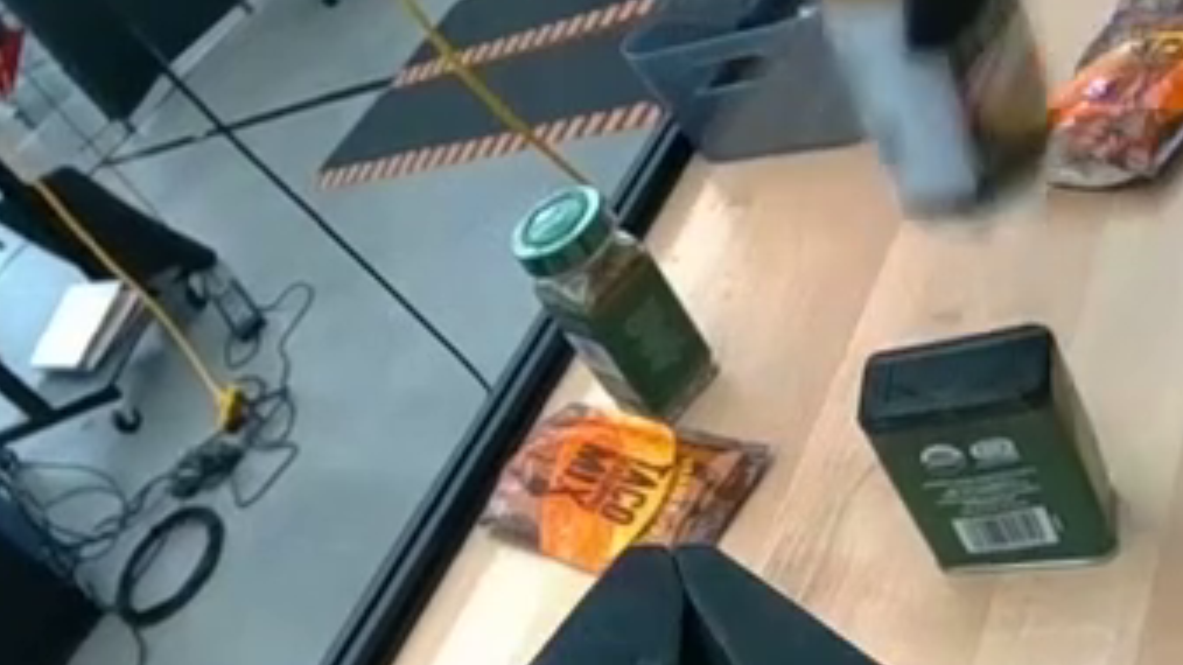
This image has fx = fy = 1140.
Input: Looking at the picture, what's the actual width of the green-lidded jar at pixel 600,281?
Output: 5 cm
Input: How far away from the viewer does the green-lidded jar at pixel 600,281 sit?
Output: 48 cm
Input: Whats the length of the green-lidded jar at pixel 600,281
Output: 11 cm
